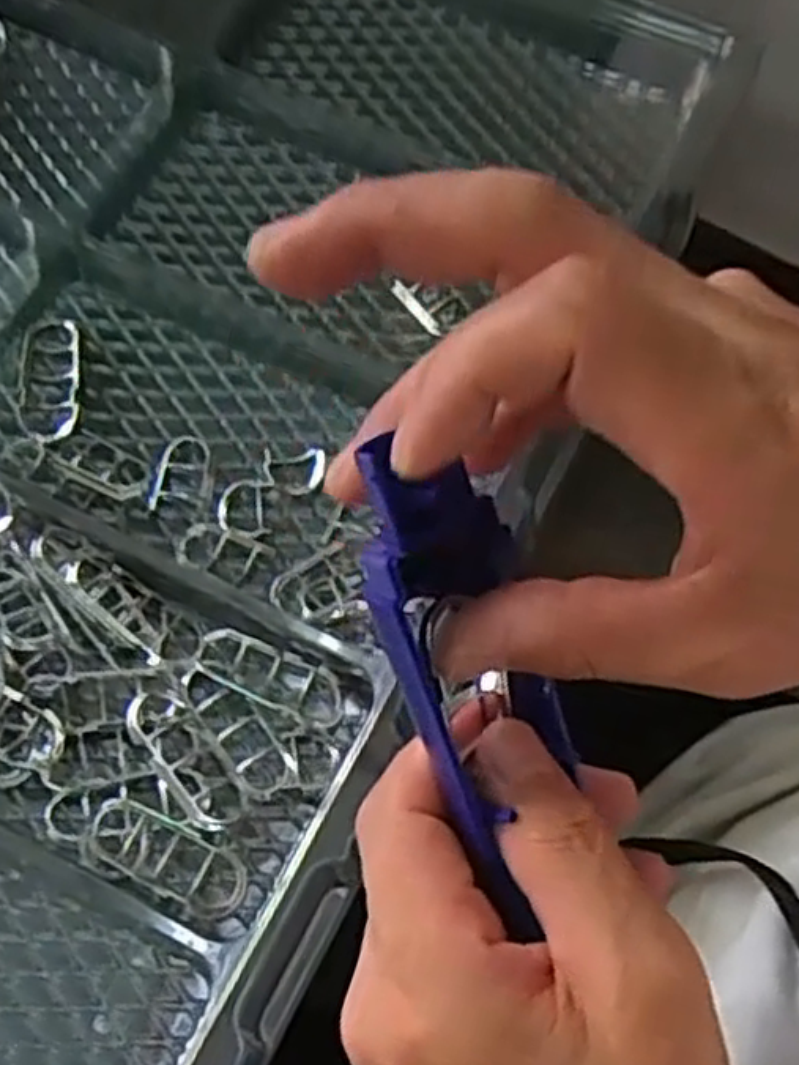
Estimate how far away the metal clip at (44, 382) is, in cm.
40.9
